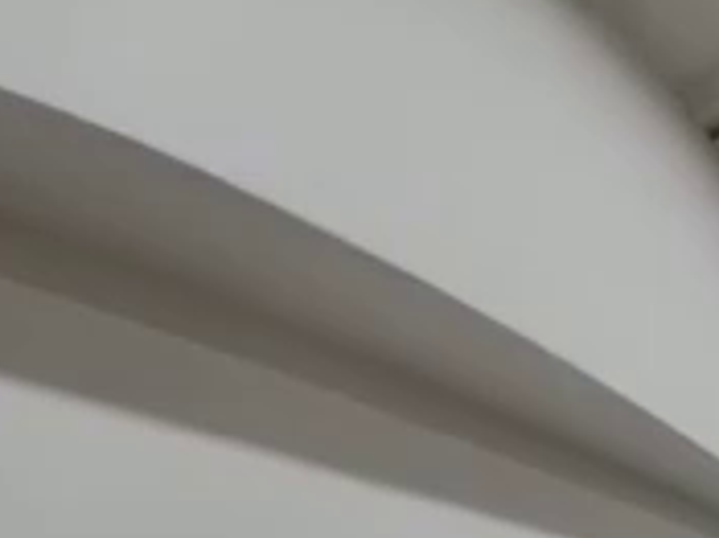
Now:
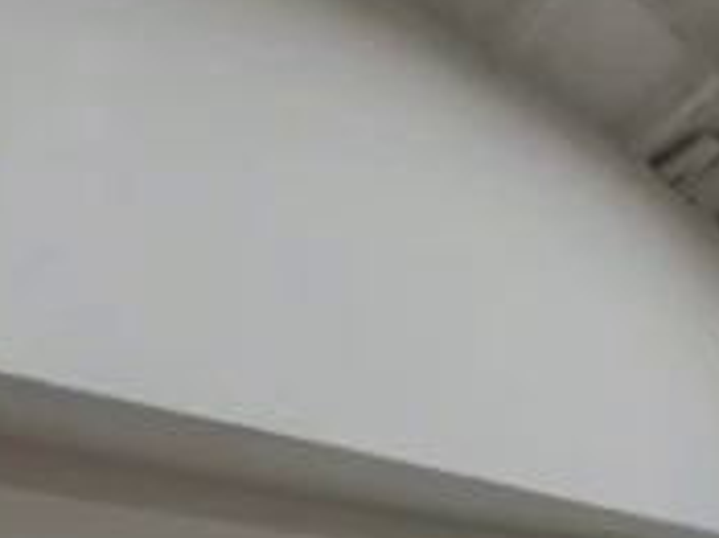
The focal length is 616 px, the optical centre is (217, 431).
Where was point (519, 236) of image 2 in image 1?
[620, 164]
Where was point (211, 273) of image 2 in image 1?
[375, 114]
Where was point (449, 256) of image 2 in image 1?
[569, 165]
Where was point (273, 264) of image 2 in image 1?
[429, 123]
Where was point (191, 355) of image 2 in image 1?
[364, 191]
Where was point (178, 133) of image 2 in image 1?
out of view
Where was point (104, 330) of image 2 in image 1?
[278, 142]
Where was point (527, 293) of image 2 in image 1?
[630, 220]
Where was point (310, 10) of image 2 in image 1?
out of view
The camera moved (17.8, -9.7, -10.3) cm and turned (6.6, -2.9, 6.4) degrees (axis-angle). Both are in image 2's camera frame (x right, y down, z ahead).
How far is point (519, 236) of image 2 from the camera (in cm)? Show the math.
Match in image 1: (620, 164)
Lens distortion: too large to triangulate
Depth by eye: about 119.2 cm
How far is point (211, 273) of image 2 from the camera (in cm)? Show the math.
Match in image 1: (375, 114)
Lens distortion: too large to triangulate
Depth by eye: about 75.9 cm
